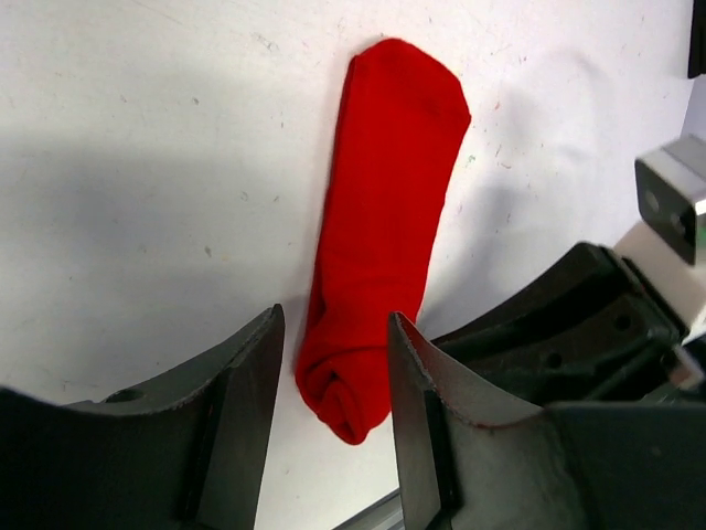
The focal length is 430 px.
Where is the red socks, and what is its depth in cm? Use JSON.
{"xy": [380, 220], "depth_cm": 20.7}
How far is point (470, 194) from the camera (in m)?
0.267
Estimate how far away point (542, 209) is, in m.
0.341
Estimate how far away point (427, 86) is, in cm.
20.9
